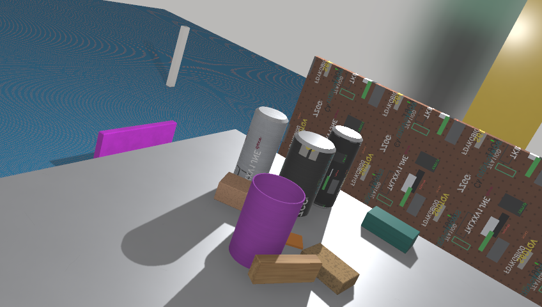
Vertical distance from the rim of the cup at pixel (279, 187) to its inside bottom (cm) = 9.1
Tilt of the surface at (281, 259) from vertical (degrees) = 89
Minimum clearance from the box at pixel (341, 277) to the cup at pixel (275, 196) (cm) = 2.9
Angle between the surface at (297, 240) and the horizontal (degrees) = 0
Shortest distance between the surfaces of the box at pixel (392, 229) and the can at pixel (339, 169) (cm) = 5.6
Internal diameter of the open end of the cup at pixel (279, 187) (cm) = 6.4
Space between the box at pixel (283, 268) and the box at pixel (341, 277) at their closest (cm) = 0.5
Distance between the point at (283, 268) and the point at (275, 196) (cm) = 9.5
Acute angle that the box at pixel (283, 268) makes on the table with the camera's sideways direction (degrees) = 24
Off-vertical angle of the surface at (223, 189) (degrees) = 0
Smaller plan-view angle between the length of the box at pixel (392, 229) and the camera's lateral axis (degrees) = 35
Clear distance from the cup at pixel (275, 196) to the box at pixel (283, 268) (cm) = 0.5
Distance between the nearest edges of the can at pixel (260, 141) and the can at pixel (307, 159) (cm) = 1.6
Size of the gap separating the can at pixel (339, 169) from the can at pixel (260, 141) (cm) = 8.0
